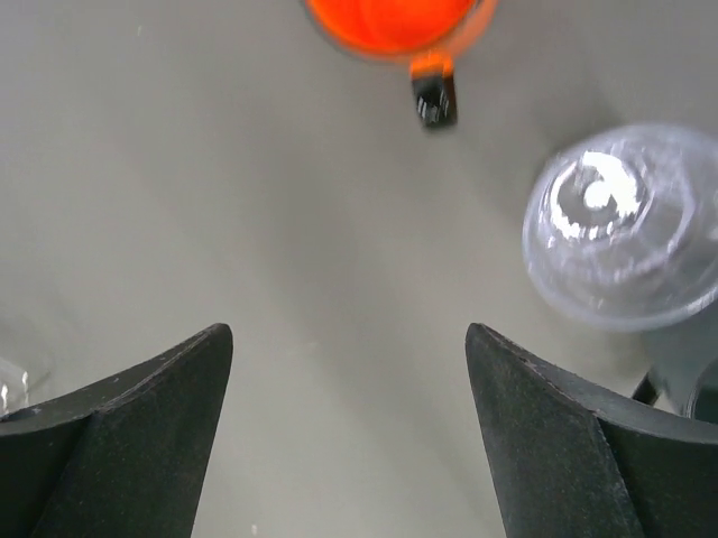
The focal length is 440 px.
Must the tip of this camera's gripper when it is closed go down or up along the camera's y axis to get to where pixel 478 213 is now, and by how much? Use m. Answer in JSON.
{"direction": "up", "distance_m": 0.058}

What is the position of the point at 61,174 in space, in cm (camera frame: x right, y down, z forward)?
(-25.3, -8.4, 36.9)

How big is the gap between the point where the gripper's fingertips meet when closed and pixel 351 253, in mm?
169

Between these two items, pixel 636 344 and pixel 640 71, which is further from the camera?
pixel 636 344

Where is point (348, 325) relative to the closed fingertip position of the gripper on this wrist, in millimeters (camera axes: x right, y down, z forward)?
(-4, 20, 187)

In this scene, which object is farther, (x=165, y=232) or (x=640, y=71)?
(x=165, y=232)

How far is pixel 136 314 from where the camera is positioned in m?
0.398

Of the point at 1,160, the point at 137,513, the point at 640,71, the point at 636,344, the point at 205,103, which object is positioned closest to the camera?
the point at 137,513

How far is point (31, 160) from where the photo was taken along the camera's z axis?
0.374 m

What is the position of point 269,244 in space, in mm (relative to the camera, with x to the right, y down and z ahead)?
(-67, -21, 332)

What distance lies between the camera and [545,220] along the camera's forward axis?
26.8cm

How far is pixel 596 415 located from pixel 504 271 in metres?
0.219

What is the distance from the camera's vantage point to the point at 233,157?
31.6cm

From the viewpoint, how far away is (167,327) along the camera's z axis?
1.286 ft

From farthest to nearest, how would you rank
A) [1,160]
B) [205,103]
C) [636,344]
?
[1,160] → [205,103] → [636,344]

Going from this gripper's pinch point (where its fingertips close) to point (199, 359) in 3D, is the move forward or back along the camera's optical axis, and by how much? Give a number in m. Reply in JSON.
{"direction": "back", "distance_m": 0.032}

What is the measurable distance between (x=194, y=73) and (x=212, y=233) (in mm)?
116

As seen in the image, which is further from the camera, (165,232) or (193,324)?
(193,324)

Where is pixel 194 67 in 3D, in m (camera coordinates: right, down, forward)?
(-0.114, -0.142, 0.302)

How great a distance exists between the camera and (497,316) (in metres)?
0.298

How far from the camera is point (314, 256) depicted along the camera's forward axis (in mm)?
324

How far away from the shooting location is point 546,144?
0.832 feet

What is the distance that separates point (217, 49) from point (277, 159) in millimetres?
82

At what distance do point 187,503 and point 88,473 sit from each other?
0.049m

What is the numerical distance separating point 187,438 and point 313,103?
234 mm

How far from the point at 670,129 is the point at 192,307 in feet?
1.173

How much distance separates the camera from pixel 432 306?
310 millimetres
